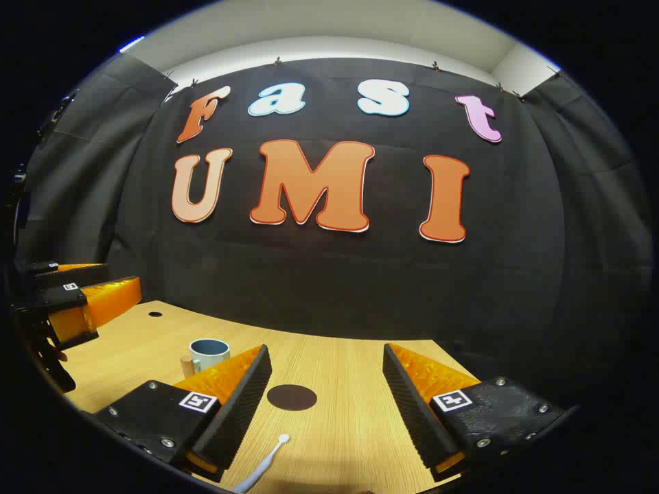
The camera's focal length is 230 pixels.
Check whether the distance from the camera to the spot at (477, 376) is below 0.3 m. (yes/no) No
From this vantage point, how far off is the dark round coaster at (292, 396)? Give it in meters. Round it. Use a full sentence. The distance from the camera to the dark round coaster at (292, 396) is 0.32 m.
What's the depth of the spot at (248, 294) in this frame? Give it in meters. Round it. Use a full sentence. The spot at (248, 294) sits 0.67 m from the camera.
For this image, determine the depth of the spot at (171, 136). Give it in meters. Round it. Use a full sentence. The picture puts the spot at (171, 136) at a depth of 0.65 m.
What's the distance from my viewpoint to the spot at (425, 277)? Give it in meters. Round it. Use a full sentence. The spot at (425, 277) appears at a camera distance of 0.61 m.
distance camera the spot at (246, 244)
Give it in meters. Round it. Use a full sentence. In this image, the depth of the spot at (246, 244) is roughly 0.66 m.
